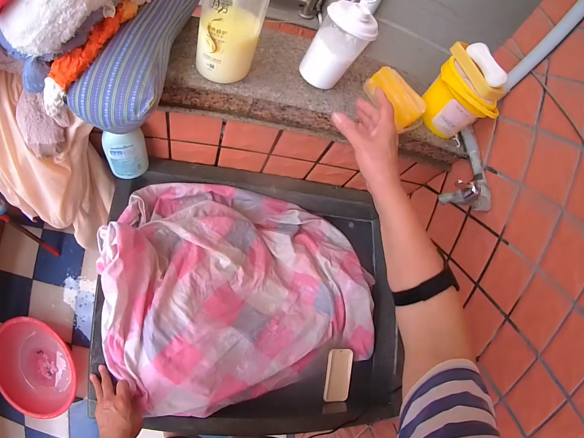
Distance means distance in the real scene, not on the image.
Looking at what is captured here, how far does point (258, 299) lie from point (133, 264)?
284 millimetres

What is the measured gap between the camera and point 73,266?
1.089 meters

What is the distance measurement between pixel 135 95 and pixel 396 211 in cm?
34.6

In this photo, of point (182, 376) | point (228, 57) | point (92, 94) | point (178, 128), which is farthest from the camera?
point (178, 128)

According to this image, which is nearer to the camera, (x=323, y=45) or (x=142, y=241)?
(x=323, y=45)

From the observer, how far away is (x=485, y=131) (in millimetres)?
532

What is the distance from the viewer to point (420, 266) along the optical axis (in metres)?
0.339

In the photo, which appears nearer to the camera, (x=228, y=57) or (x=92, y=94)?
(x=92, y=94)

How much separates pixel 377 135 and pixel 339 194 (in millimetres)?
387

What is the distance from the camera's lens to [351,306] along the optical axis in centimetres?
71.4

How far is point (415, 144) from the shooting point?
58.2cm

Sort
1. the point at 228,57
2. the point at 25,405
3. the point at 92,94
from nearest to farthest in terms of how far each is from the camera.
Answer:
the point at 92,94 < the point at 228,57 < the point at 25,405

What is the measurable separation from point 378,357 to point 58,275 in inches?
50.58

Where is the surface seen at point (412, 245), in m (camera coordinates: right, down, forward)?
(0.143, 0.032, 0.344)

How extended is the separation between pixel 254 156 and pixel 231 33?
1.062 ft

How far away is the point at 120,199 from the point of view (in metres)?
0.571

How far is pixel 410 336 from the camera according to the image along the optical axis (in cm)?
34.8

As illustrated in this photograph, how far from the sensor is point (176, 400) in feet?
1.472

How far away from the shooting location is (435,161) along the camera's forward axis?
0.631 metres

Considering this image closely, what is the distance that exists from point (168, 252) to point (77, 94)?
352mm

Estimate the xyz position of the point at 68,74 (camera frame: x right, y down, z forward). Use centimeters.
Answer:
(-26.3, -17.7, 26.8)

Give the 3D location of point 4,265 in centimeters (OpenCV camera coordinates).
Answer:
(-125.7, 22.5, 90.5)

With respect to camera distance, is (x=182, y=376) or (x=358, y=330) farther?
(x=358, y=330)
